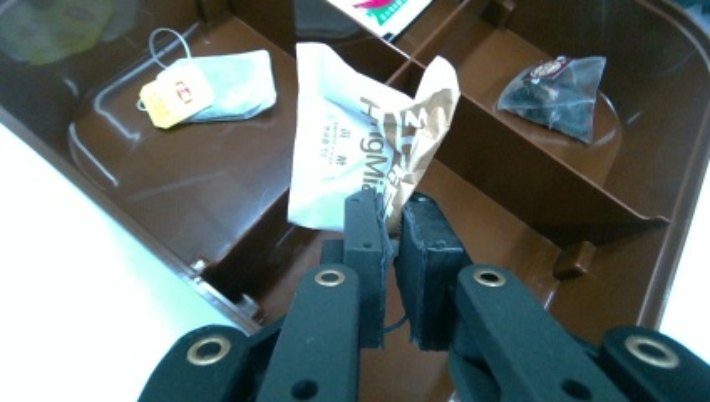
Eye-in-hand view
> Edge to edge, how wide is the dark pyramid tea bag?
4.9 centimetres
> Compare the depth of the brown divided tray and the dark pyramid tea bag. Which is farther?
The dark pyramid tea bag
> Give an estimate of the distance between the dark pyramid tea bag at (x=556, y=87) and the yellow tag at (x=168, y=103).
20.8 centimetres
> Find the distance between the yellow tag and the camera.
18.0 centimetres
